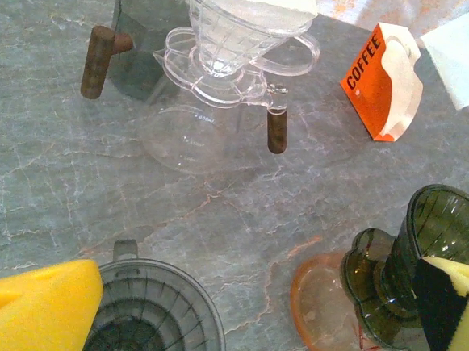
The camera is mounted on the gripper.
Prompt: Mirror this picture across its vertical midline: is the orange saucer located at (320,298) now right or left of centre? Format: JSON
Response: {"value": "left"}

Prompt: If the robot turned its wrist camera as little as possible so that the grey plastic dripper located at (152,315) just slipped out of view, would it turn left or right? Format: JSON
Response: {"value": "right"}

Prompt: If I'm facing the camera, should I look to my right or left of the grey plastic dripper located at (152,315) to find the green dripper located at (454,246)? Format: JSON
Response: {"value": "left"}

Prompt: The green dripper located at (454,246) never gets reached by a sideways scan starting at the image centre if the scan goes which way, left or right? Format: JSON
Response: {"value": "left"}

